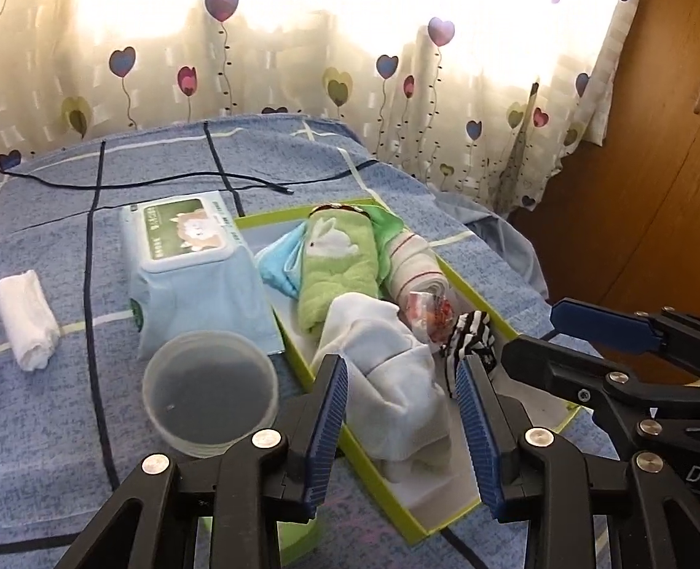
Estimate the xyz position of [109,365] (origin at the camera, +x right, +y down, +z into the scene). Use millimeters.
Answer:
(-171, 58, 224)

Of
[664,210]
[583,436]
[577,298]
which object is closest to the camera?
[583,436]

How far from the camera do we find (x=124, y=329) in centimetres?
24.9

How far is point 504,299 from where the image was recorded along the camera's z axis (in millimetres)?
345

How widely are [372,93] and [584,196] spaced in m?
0.645

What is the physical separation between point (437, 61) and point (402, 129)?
17.0cm

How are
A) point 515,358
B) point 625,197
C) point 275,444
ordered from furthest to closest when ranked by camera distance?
1. point 625,197
2. point 515,358
3. point 275,444

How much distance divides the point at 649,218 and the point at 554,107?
1.212 ft

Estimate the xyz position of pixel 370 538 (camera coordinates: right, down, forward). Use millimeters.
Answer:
(7, 142, 177)

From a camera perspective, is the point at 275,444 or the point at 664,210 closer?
the point at 275,444

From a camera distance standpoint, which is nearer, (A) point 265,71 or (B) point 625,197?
(A) point 265,71

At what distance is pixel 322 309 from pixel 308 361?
39 mm

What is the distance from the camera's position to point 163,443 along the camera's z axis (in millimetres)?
195

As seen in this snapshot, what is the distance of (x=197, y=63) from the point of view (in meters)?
0.498

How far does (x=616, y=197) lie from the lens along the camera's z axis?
778mm

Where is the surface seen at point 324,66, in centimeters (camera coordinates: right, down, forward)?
(-5.6, -39.4, 60.6)

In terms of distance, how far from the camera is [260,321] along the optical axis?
232 millimetres

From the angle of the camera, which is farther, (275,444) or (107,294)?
(107,294)

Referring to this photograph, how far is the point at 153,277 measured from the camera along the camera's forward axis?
20.4 centimetres

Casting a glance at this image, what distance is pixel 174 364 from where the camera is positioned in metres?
0.176

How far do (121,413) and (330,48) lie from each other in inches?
24.99

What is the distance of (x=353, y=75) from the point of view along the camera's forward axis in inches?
24.10

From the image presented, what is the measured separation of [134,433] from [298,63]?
59.4 centimetres
